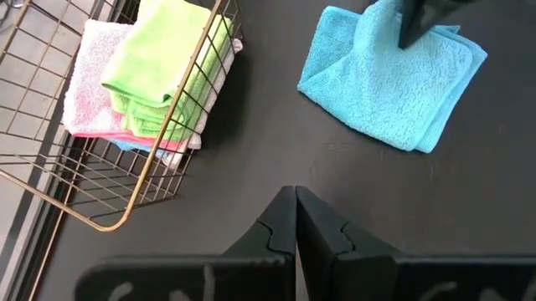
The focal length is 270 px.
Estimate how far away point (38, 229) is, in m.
0.371
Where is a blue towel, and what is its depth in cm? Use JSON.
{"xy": [388, 88], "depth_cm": 31.2}
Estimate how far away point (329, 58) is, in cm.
33.5
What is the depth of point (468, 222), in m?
0.279
